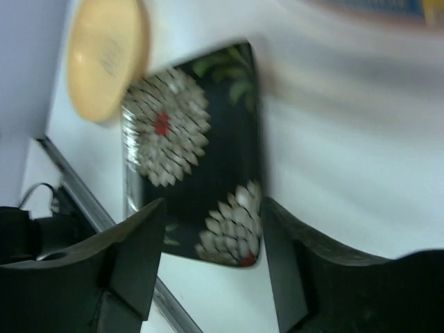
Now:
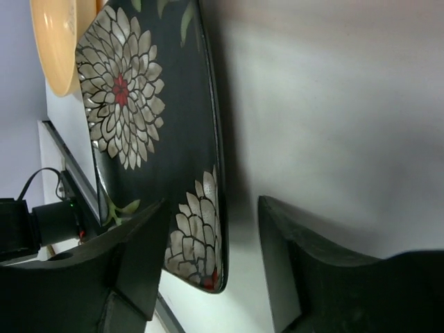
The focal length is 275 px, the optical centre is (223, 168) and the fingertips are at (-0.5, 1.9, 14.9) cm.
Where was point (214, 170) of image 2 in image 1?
[249, 184]
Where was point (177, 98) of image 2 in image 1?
[221, 138]
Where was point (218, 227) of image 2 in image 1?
[252, 225]
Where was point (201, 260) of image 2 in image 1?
[236, 250]
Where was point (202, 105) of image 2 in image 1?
[247, 146]
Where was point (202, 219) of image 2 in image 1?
[235, 222]
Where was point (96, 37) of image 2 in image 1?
[151, 85]
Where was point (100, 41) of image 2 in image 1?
[154, 88]
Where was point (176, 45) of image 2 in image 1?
[228, 104]
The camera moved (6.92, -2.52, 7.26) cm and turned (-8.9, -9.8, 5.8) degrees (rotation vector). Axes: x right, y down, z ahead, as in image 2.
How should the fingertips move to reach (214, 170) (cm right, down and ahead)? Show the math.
In image 1: (249, 184)
Lens distortion: small
Corrected for the turn = (249, 184) rotated by (8.9, 9.8, -5.8) degrees = (297, 136)
Parallax in x = 297 - 214 = 83 px
Pixels from centre = 297 - 223 = 74 px
Depth = (focal length × move right - pixels from centre × move ahead) / parallax = (275 × 6.92 - 74 × 7.26) / 83 = (1903 - 537.24) / 83 = 1365.76 / 83 = 16.5 cm
Right of the camera = (x - centre x) × depth / focal length = (214 - 223) × 16.5 / 275 = -0.5 cm
Down from the camera = (y - centre y) × depth / focal length = (170 - 168) × 16.5 / 275 = 0.1 cm
From the fingertips = (right, down, depth) - fingertips = (-0.5, 0.1, 16.5) - (-0.5, 1.9, 14.9) = (0.0, -1.8, 1.6) cm
Between the fingers? no
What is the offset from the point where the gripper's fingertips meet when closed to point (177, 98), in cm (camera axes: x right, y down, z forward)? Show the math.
In image 1: (221, 138)
Lens distortion: small
Corrected for the turn = (221, 138) rotated by (8.9, 9.8, -5.8) degrees = (264, 91)
Parallax in x = 264 - 177 = 87 px
Pixels from centre = 264 - 223 = 41 px
Depth = (focal length × move right - pixels from centre × move ahead) / parallax = (275 × 6.92 - 41 × 7.26) / 87 = (1903 - 297.66) / 87 = 1605.34 / 87 = 18.5 cm
Right of the camera = (x - centre x) × depth / focal length = (177 - 223) × 18.5 / 275 = -3.1 cm
Down from the camera = (y - centre y) × depth / focal length = (98 - 168) × 18.5 / 275 = -4.7 cm
From the fingertips = (right, down, depth) - fingertips = (-3.1, -4.7, 18.5) - (-0.5, 1.9, 14.9) = (-2.6, -6.6, 3.6) cm
Between the fingers? no
